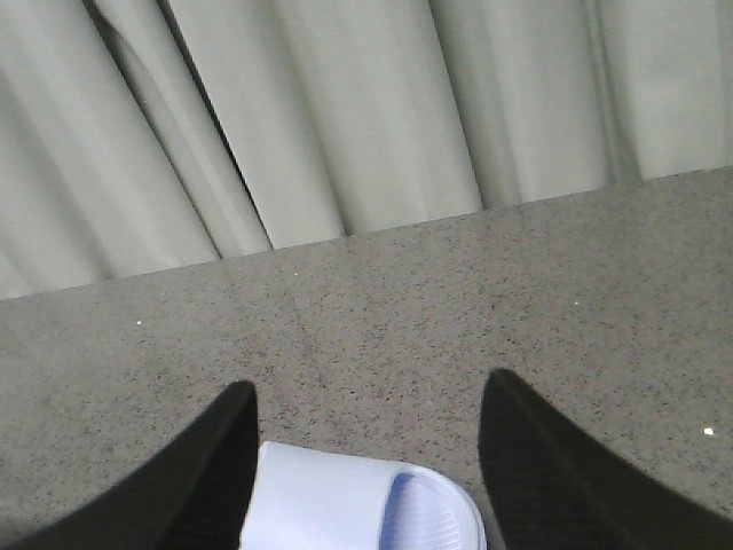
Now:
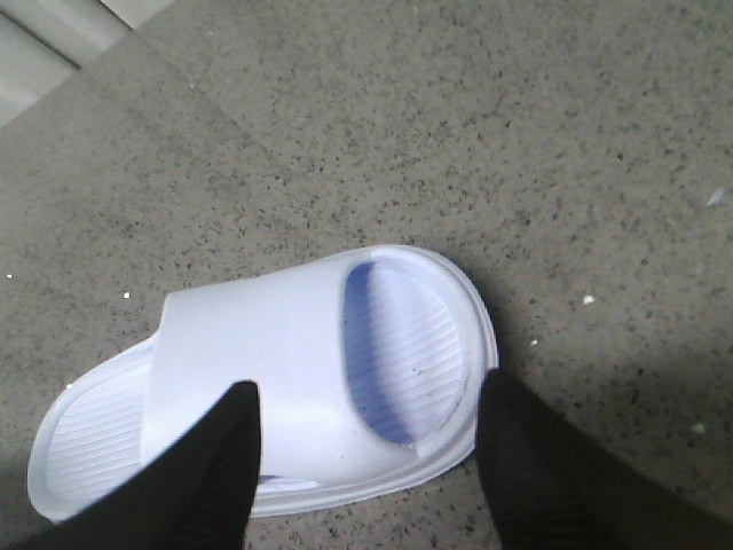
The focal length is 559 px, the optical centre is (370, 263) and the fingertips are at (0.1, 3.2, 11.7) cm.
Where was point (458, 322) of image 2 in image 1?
[463, 537]
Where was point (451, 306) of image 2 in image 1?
[461, 524]
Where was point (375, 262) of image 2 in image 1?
[414, 476]
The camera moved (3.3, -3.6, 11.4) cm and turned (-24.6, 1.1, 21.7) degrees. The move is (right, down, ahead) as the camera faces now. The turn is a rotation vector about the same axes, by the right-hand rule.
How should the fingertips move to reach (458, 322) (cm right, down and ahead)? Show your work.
Same point in image 1: (463, 537)
Lens distortion: small
Without the rotation = (463, 537) rotated by (24.6, -1.1, -21.7) degrees = (487, 237)
Parallax in y = 237 - 322 = -85 px
Pixels from centre = 237 - 263 = -26 px
Depth = (focal length × move down - pixels from centre × move ahead) / parallax = (559 × (-3.6) - (-26) × 11.4) / (-85) = (-2012.4 - (-296.4)) / (-85) = -1716 / (-85) = 20.2 cm
Right of the camera = (x - centre x) × depth / focal length = (458 - 370) × 20.2 / 559 = 3.2 cm
Down from the camera = (y - centre y) × depth / focal length = (322 - 263) × 20.2 / 559 = 2.1 cm
From the fingertips = (right, down, depth) - fingertips = (3.2, 2.1, 20.2) - (0.1, 3.2, 11.7) = (3.1, -1.1, 8.5) cm
Is that point where the fingertips would close? no
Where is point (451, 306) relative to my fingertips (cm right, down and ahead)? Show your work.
Same point in image 1: (461, 524)
Lens distortion: small
Without the rotation = (461, 524) rotated by (24.6, -1.1, -21.7) degrees = (482, 228)
Parallax in y = 228 - 306 = -78 px
Pixels from centre = 228 - 263 = -35 px
Depth = (focal length × move down - pixels from centre × move ahead) / parallax = (559 × (-3.6) - (-35) × 11.4) / (-78) = (-2012.4 - (-399)) / (-78) = -1613.4 / (-78) = 20.7 cm
Right of the camera = (x - centre x) × depth / focal length = (451 - 370) × 20.7 / 559 = 3.0 cm
Down from the camera = (y - centre y) × depth / focal length = (306 - 263) × 20.7 / 559 = 1.6 cm
From the fingertips = (right, down, depth) - fingertips = (3.0, 1.6, 20.7) - (0.1, 3.2, 11.7) = (2.9, -1.6, 9.0) cm
Is that point where the fingertips would close? no
